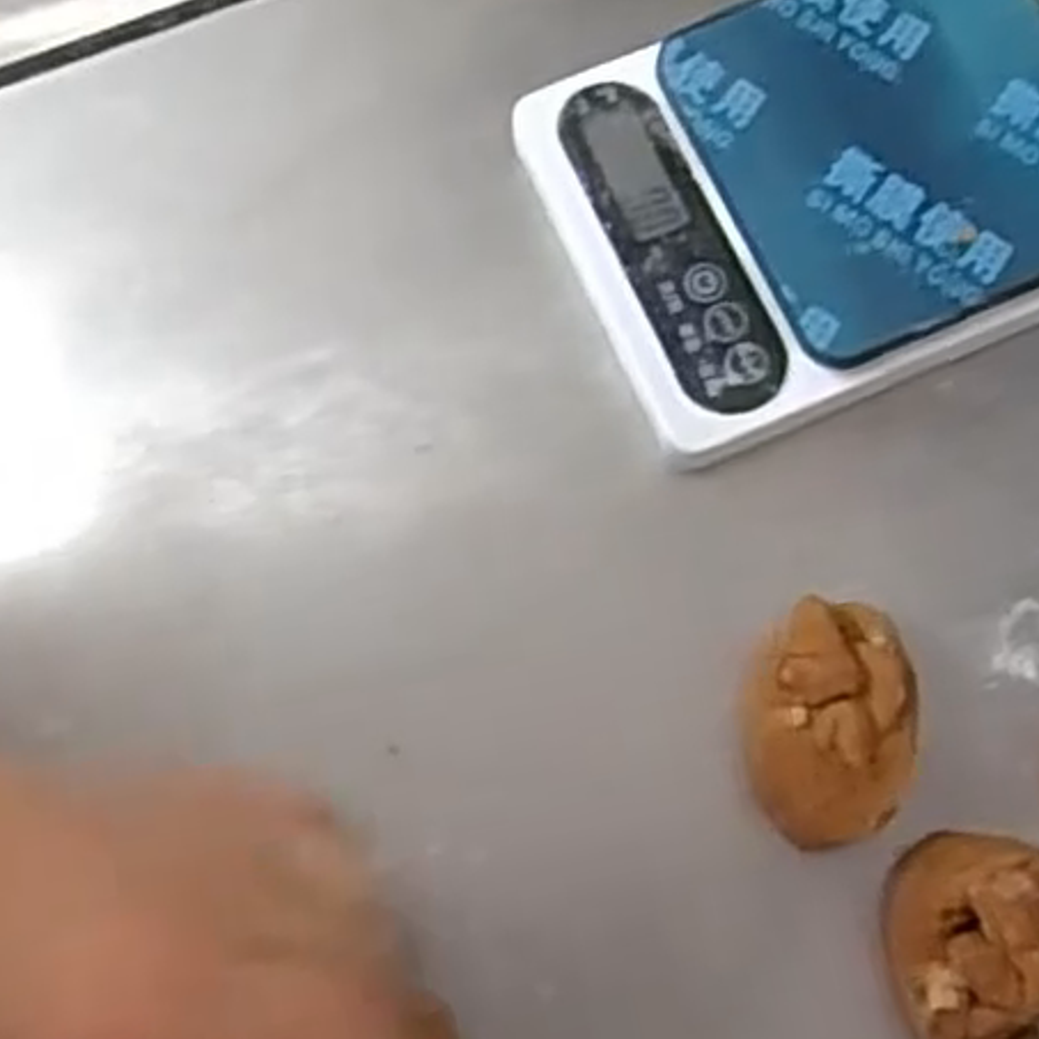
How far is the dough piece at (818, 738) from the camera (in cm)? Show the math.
Endpoints: (821, 596), (821, 851)
True size ≈ 7.2 cm
Size in pixels = 851 − 596 = 255 px
Focal length ≈ 1570 px
Depth = focal length × true size ÷ size in pixels = 1570 × 7.2 ÷ 255 = 44.3 cm
